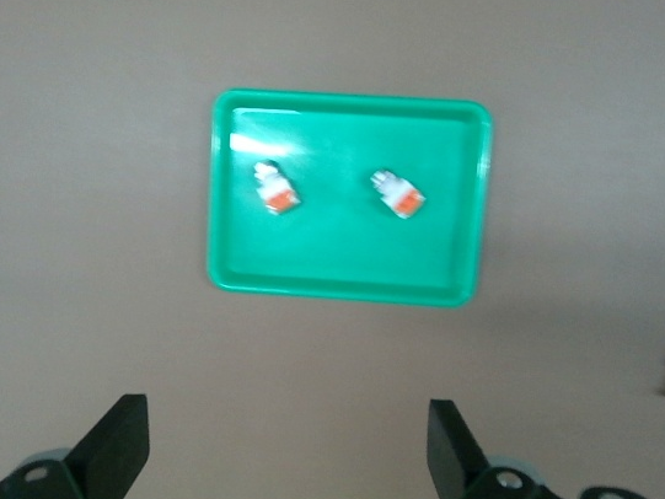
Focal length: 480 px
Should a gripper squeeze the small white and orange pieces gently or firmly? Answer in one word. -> Gently
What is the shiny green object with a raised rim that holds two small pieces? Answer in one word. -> Tray
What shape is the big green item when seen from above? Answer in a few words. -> A rectangle with rounded corners
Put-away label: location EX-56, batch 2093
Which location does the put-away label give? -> The label gives location EX-56.
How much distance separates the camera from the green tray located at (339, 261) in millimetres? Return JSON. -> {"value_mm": 625}
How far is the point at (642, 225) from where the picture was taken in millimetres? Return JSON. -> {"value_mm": 615}
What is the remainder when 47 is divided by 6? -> The remainder is 5, because 6 times 7 is 42 and 47 minus 42 is 5.
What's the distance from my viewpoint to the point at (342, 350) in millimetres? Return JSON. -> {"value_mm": 642}
